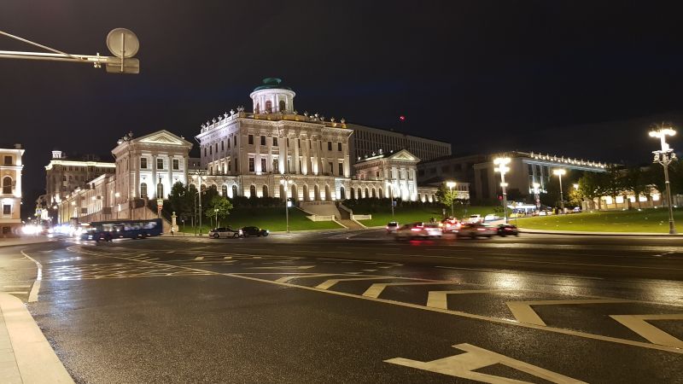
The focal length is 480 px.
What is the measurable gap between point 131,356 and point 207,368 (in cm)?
150

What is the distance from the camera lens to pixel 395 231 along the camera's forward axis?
46438 millimetres

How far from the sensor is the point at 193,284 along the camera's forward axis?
15.1 metres

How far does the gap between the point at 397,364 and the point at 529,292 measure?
22.0 ft

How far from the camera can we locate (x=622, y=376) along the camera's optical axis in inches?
216

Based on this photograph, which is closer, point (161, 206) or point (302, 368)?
point (302, 368)

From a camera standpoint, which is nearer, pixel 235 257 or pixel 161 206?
pixel 235 257

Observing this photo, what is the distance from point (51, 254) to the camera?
35.8 meters

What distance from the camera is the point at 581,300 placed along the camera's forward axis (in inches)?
403

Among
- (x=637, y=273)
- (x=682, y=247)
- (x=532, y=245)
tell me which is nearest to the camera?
(x=637, y=273)

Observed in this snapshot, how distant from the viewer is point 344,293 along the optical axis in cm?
1234

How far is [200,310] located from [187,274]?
8284mm

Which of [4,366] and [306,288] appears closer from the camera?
[4,366]

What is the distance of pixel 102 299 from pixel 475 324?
9617 millimetres

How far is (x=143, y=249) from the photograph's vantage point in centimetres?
3869

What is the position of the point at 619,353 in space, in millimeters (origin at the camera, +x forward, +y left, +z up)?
(6344, -3684, -2145)

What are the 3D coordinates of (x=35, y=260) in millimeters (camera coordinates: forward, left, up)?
(29766, 19040, -4275)

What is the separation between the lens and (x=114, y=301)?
40.1 ft

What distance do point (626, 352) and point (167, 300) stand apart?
32.5 ft

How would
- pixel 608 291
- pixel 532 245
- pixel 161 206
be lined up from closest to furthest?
pixel 608 291
pixel 532 245
pixel 161 206

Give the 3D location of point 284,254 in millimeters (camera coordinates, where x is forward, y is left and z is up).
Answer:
(27750, 3293, -3639)

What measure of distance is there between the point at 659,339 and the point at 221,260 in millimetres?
20624

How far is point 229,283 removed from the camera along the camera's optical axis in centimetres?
1499
